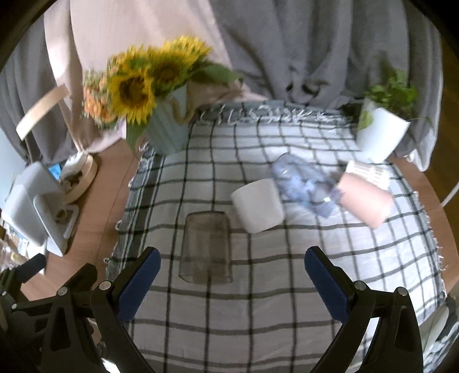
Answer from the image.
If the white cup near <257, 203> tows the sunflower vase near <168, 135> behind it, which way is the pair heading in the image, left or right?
right
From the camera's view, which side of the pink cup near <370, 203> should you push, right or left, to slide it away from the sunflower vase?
left
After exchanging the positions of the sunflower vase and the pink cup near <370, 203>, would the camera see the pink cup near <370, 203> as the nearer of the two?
no
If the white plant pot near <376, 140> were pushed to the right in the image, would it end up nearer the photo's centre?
no
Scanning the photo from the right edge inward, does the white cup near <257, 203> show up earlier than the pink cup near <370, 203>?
no
